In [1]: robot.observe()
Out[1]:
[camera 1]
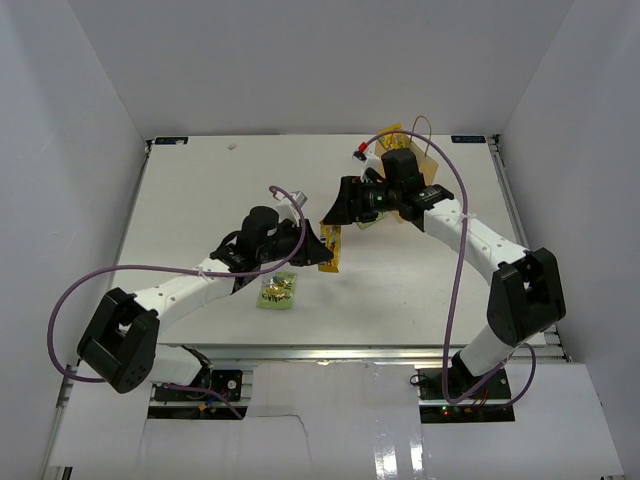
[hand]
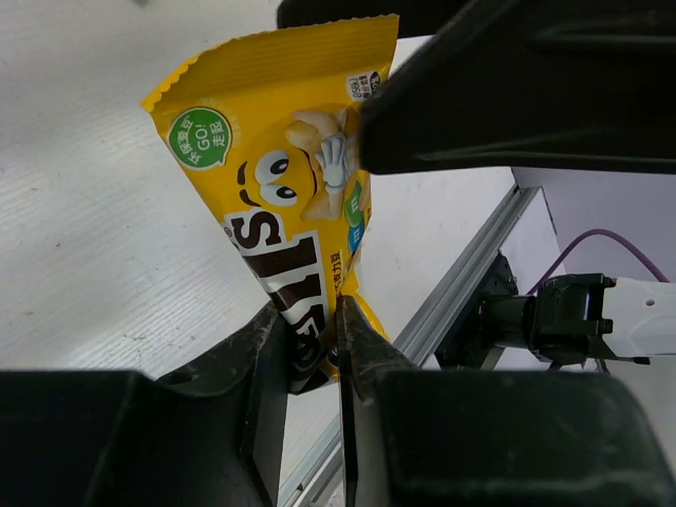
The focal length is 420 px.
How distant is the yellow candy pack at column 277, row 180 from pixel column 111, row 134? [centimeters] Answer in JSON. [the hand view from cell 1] {"answer_cm": 19.6}
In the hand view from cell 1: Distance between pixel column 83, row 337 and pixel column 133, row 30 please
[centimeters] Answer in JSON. {"answer_cm": 18.7}
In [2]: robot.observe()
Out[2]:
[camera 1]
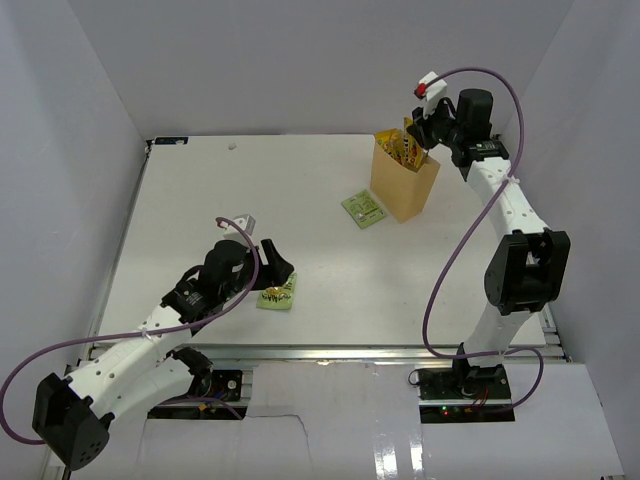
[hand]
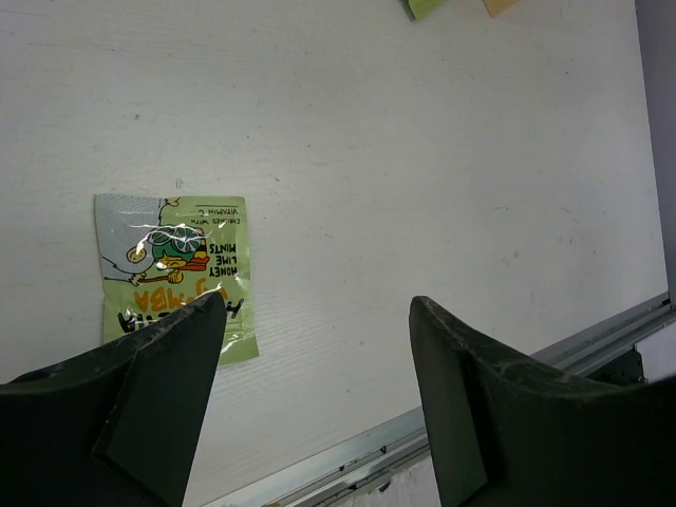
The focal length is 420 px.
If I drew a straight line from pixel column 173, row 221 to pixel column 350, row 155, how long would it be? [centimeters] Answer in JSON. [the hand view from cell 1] {"answer_cm": 19.5}
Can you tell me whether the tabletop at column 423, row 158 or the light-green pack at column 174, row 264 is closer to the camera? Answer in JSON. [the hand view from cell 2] {"answer": "light-green pack"}
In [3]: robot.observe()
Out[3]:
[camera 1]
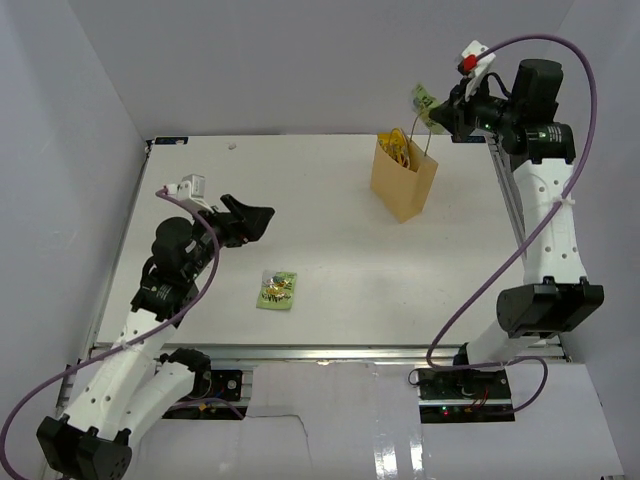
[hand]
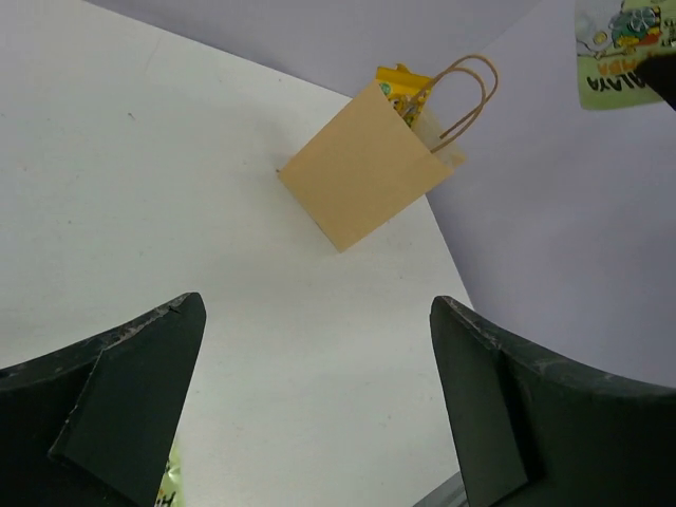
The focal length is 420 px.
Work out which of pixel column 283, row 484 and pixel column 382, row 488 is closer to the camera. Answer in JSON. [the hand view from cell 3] {"answer": "pixel column 283, row 484"}
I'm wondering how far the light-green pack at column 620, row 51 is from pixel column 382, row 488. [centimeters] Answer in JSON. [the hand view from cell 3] {"answer_cm": 50.8}
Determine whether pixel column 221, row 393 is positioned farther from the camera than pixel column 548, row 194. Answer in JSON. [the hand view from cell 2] {"answer": false}
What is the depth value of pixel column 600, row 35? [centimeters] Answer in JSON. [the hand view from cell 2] {"answer_cm": 51.7}
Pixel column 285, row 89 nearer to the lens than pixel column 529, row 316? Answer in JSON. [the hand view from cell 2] {"answer": true}
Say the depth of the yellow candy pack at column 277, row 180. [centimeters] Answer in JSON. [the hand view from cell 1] {"answer_cm": 9.4}
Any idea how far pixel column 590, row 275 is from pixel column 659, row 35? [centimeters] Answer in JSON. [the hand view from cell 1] {"answer_cm": 39.5}
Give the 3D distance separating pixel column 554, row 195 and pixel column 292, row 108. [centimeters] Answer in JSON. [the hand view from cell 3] {"answer_cm": 50.1}
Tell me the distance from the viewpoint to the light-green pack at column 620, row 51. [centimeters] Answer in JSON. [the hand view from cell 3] {"answer_cm": 34.8}
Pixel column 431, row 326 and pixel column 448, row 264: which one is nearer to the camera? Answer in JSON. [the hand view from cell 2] {"answer": "pixel column 431, row 326"}
